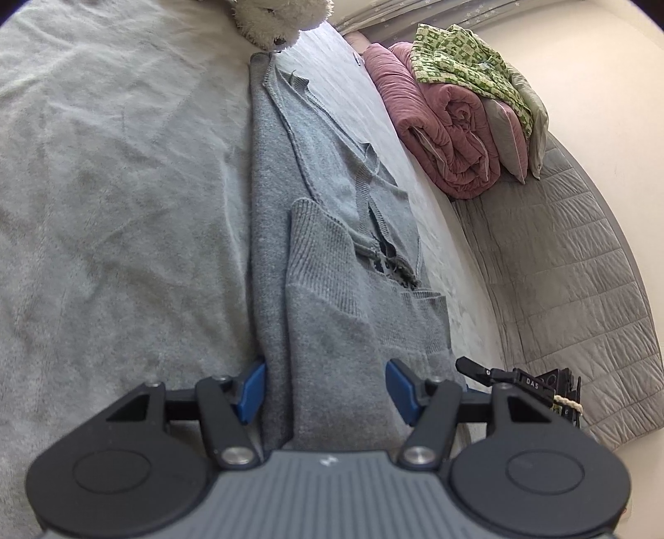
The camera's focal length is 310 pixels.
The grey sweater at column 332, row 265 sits nineteen centimetres from the camera.
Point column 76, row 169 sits nine centimetres from the camera.
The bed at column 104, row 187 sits ten centimetres from the camera.
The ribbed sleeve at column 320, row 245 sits nineteen centimetres from the camera.
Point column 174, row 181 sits thirteen centimetres from the camera.
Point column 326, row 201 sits twenty-four centimetres from the camera.
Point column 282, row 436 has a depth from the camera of thirteen centimetres.
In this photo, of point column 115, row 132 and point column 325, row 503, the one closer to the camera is point column 325, row 503.
